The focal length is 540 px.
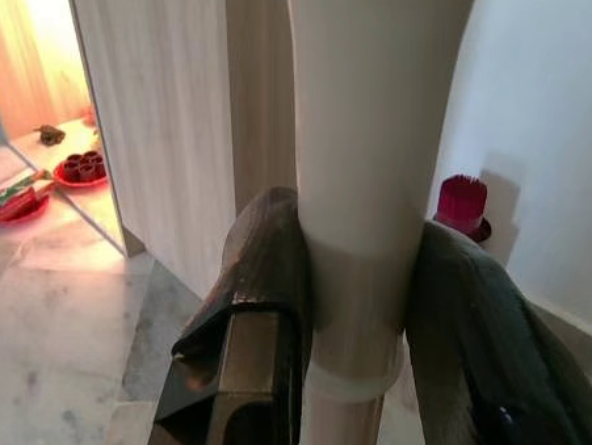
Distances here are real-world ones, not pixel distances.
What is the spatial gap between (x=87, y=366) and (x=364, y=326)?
3.229ft

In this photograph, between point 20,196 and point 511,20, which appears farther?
point 20,196

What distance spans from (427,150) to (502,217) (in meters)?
0.975

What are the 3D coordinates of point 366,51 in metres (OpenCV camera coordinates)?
(0.008, -0.020, 0.063)

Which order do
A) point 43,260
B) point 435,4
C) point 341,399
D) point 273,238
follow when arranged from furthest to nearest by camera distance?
point 43,260
point 341,399
point 273,238
point 435,4

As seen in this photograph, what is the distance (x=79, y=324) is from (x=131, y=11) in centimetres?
59.8

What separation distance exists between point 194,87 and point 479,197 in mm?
489

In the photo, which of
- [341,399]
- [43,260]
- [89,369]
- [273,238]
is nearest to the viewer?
[273,238]

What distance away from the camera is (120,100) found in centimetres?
89.1

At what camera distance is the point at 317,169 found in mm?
76

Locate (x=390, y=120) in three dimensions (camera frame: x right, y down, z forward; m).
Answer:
(0.012, -0.013, 0.068)

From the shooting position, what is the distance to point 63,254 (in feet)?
3.924

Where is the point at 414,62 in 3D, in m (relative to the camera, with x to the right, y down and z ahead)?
(0.014, -0.019, 0.063)

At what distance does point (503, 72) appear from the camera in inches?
33.58

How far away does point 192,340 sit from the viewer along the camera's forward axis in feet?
0.228

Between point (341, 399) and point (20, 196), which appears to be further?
point (20, 196)

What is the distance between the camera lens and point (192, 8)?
2.079 ft

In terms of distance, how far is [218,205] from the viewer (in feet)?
2.625

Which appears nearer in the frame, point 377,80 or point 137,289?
point 377,80

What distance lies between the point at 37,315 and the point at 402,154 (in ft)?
3.696

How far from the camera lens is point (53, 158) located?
1490 mm

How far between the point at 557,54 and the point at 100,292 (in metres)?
0.940

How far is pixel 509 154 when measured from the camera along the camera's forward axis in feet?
2.985
